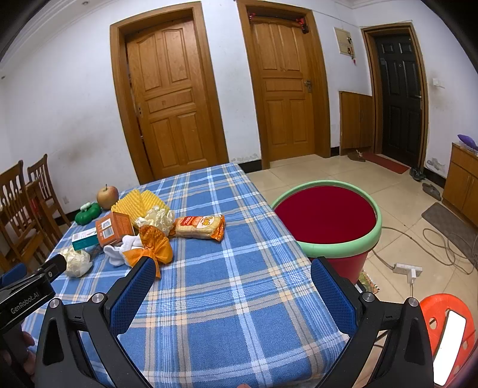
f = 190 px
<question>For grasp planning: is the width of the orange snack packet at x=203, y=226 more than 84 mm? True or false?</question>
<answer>false</answer>
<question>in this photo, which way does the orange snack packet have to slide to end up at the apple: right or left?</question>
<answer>left</answer>
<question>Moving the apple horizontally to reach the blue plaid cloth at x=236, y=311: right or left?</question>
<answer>right</answer>
